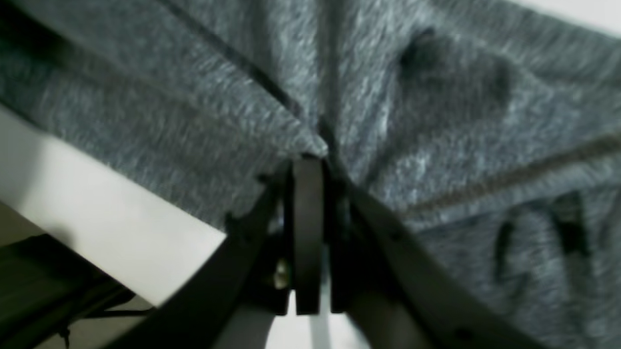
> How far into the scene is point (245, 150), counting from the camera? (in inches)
Looks like 6.8 in.
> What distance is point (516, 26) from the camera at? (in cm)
About 17.5 cm.
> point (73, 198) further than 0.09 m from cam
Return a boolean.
true
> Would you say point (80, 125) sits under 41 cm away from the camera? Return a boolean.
true
